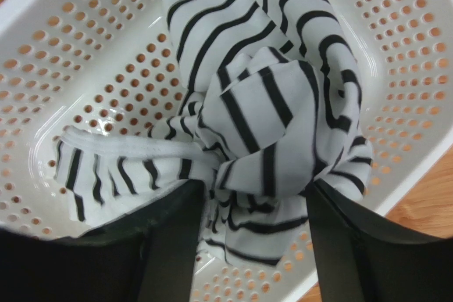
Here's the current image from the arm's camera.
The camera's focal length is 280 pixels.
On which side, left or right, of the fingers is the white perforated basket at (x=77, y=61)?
left
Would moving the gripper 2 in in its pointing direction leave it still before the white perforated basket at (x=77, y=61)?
Yes
